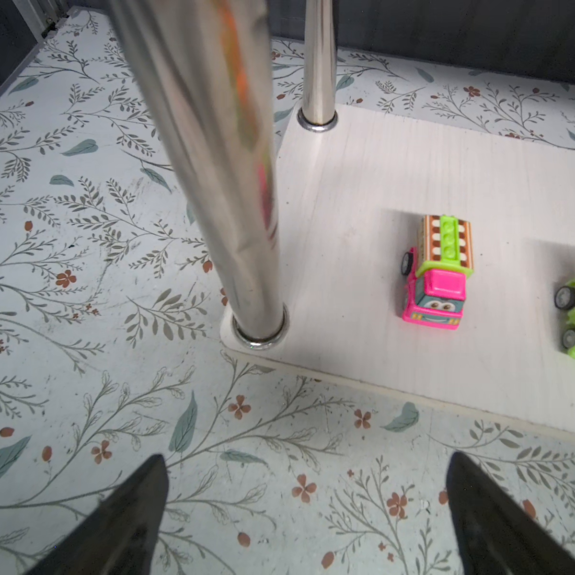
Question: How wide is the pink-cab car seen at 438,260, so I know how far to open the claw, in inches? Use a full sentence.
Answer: A gripper closing on the pink-cab car seen at 438,260 needs an opening of about 1.4 in.

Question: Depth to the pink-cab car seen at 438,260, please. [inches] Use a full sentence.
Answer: The range from the camera to the pink-cab car seen at 438,260 is 6.3 in.

